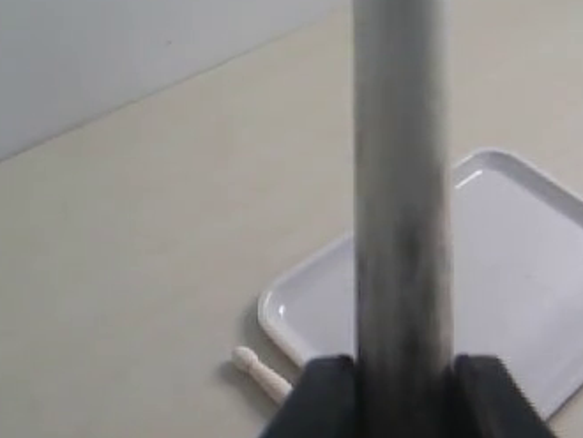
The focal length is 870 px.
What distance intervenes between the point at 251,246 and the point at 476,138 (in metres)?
0.22

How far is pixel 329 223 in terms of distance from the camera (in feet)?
2.16

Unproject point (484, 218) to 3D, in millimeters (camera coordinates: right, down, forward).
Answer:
(148, 0, 655)

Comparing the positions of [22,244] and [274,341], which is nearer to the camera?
[274,341]

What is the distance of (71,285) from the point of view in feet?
2.07

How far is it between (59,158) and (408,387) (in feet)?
2.14

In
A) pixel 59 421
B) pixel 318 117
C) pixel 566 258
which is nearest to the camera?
pixel 59 421

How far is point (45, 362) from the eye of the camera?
23.03 inches

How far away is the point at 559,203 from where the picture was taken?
0.66m

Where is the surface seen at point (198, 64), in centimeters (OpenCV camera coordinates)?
(-8.2, -13.8, 78.7)

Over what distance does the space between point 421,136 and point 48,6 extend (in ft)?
2.00

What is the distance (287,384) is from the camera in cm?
55.4

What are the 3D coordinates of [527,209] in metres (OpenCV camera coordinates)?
(0.183, -0.007, 0.659)

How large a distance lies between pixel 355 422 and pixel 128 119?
2.218 feet

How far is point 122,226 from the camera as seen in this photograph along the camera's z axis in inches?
26.27

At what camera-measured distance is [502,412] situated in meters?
0.10

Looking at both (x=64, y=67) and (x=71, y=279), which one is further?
(x=64, y=67)

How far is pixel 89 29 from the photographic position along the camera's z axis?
0.70m

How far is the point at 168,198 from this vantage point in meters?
0.69

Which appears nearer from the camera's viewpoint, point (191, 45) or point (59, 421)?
point (59, 421)

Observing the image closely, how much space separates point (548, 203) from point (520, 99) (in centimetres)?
13.5

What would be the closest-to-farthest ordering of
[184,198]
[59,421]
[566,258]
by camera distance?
[59,421]
[566,258]
[184,198]

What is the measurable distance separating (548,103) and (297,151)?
23.1cm
